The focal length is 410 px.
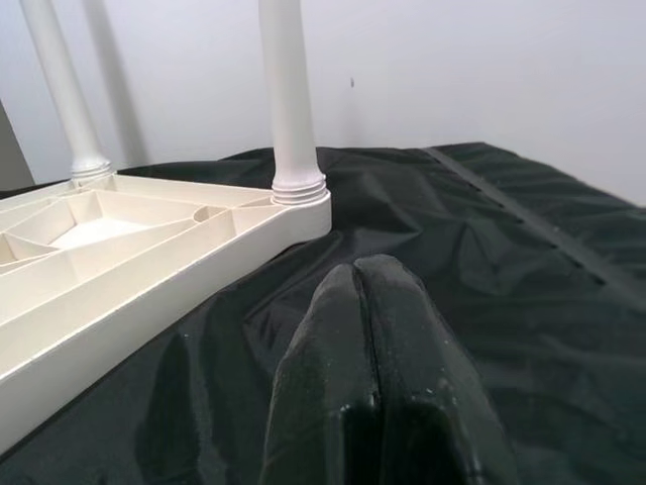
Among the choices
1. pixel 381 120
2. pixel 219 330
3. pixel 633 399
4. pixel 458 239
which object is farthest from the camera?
pixel 381 120

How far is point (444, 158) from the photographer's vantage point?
2.000ft

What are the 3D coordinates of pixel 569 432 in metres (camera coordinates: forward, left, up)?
(0.161, -0.099, -0.078)

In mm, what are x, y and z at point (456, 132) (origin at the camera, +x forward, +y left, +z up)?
(631, -209, 161)

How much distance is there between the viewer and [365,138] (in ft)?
2.09

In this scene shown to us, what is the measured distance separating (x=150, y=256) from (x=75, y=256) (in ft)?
0.26

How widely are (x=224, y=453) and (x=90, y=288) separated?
0.15 m

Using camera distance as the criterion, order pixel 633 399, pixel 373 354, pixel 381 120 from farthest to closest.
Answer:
pixel 381 120
pixel 633 399
pixel 373 354

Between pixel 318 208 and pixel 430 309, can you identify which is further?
pixel 318 208

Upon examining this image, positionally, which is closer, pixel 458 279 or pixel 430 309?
pixel 430 309

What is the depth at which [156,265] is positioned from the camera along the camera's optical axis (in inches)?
11.57

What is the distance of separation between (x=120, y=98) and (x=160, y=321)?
0.51 meters

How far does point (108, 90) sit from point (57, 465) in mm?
598

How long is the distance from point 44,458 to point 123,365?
5.4 cm

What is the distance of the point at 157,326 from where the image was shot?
0.25m

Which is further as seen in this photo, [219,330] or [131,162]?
[131,162]

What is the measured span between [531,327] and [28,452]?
25.5cm

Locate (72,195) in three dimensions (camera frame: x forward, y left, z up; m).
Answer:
(0.484, 0.298, 0.049)

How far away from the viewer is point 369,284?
7.8 centimetres

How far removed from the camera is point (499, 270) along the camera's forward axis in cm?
29.5

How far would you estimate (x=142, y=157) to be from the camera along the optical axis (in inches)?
26.15

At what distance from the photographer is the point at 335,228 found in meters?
0.39

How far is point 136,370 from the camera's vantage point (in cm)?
21.4
